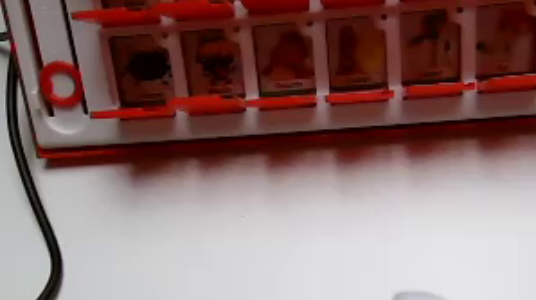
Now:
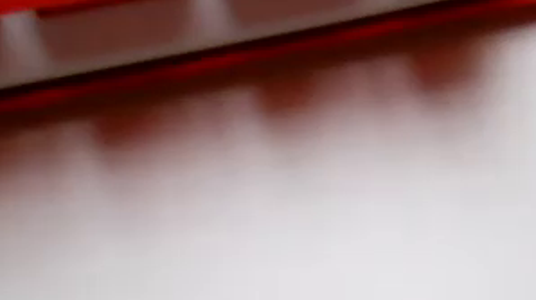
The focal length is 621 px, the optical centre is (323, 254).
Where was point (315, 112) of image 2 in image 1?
out of view
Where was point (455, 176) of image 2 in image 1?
out of view
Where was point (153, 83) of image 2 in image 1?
[506, 128]
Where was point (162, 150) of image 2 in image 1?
[508, 153]
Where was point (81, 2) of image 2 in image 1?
[495, 89]
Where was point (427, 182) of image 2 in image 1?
out of view
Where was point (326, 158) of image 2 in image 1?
out of view
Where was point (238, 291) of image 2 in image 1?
out of view
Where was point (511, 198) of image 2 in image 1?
out of view
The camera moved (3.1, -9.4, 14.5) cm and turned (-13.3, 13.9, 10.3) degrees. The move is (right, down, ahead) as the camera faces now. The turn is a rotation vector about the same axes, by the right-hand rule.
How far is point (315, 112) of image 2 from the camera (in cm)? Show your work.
In image 1: out of view, so can't triangulate
Estimated depth ~ 12.2 cm
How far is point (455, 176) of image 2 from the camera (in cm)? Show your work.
In image 1: out of view, so can't triangulate
Estimated depth ~ 12.0 cm
